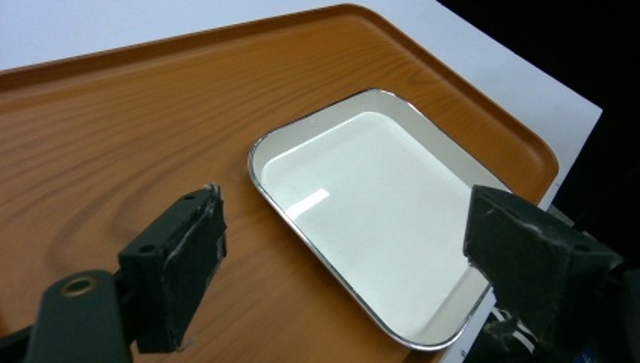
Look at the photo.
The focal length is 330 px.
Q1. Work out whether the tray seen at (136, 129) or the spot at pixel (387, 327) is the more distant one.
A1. the tray seen at (136, 129)

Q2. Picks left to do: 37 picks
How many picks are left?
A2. There are 37 picks left.

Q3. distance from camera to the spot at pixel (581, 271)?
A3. 61 millimetres

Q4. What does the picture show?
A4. An empty white dish with a shiny rim sits on a brown wood-grain tray on a white surface, with dark gripper jaws on either side.

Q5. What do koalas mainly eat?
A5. Eucalyptus leaves

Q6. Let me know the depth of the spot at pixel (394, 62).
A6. 331 millimetres

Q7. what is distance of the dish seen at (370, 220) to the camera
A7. 212 millimetres

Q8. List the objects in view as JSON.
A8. ["brown wood-grain tray", "white dish with a metallic rim", "white table"]

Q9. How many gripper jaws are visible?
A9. Two gripper jaws are visible.

